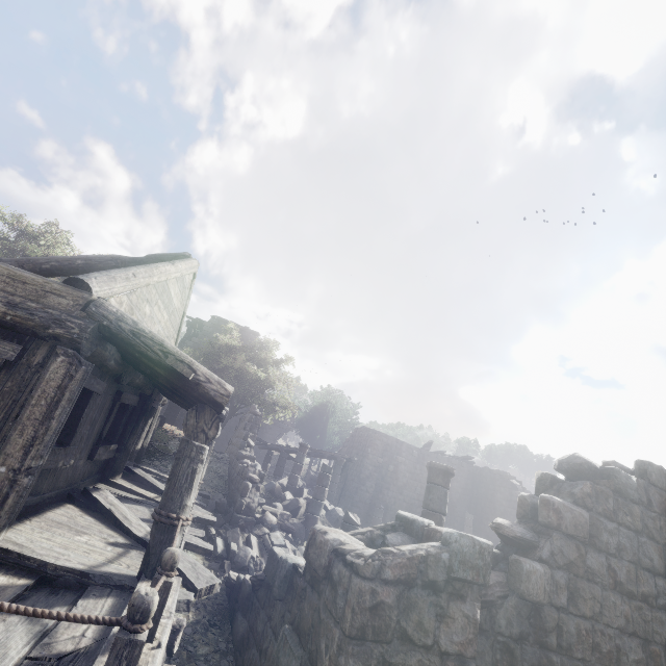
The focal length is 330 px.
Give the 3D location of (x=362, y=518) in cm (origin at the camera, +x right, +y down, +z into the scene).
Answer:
(203, 1270, 2277)

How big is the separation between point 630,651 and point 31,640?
6628 millimetres

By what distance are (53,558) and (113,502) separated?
2.64 metres

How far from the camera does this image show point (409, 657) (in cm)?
290

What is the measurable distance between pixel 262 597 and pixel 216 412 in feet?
10.9

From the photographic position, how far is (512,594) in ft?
12.6

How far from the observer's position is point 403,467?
25.1 metres

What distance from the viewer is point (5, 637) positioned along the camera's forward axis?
2820mm

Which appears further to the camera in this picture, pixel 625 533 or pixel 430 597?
pixel 625 533

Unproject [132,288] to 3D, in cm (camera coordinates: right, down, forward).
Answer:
(-373, -82, 620)

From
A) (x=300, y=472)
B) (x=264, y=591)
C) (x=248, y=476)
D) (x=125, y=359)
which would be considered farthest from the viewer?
(x=300, y=472)

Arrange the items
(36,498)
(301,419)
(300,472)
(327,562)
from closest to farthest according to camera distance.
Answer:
(327,562)
(36,498)
(300,472)
(301,419)

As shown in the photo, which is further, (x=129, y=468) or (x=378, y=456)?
(x=378, y=456)

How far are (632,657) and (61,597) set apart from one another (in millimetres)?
6834

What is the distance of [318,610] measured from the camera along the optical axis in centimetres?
334

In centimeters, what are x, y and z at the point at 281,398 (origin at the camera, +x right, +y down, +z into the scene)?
(-306, 387, 1981)

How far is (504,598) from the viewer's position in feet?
12.5

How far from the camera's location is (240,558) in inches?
338

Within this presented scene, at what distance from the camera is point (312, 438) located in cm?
3816

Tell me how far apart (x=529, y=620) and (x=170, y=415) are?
104 feet

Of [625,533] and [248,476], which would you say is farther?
[248,476]

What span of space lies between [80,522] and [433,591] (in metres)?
5.51

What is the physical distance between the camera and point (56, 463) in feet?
17.0
